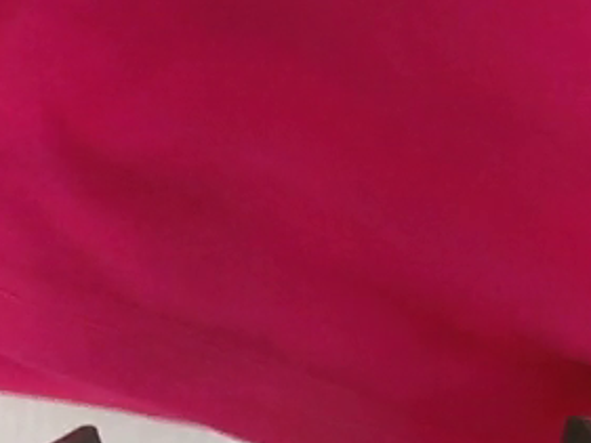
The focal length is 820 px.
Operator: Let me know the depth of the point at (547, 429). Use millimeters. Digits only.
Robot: 204
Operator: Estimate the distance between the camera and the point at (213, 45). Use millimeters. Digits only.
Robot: 196
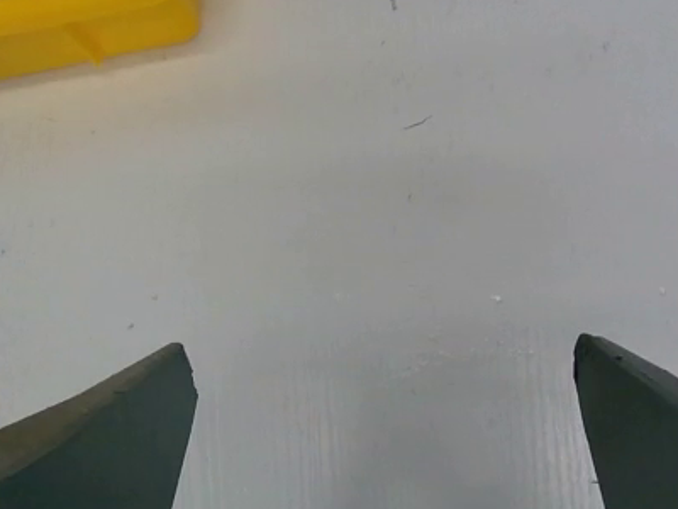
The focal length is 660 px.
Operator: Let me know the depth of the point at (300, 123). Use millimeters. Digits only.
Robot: 319
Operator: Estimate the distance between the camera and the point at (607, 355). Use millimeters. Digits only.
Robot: 127
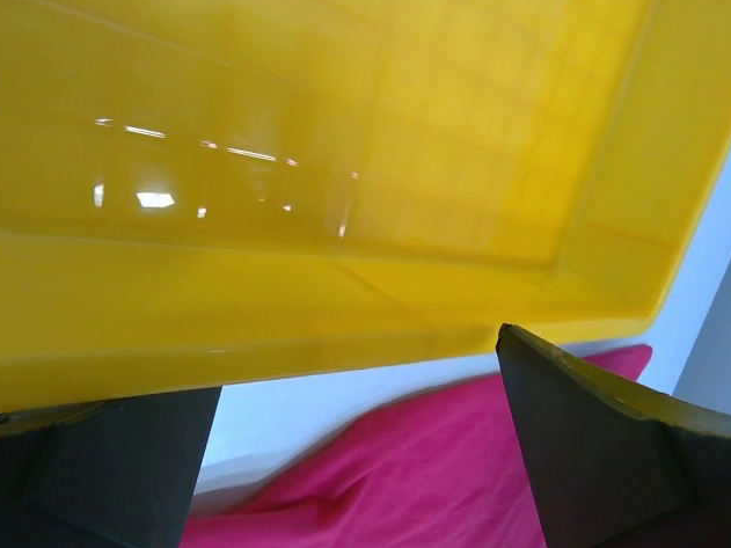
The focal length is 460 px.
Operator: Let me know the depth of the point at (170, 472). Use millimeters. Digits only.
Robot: 105
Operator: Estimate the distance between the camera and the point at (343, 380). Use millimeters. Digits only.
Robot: 213
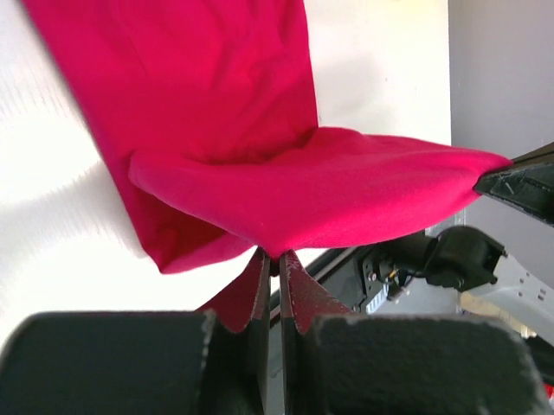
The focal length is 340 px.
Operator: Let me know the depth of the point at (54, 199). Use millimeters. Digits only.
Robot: 233
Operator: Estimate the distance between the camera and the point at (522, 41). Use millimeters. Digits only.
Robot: 575
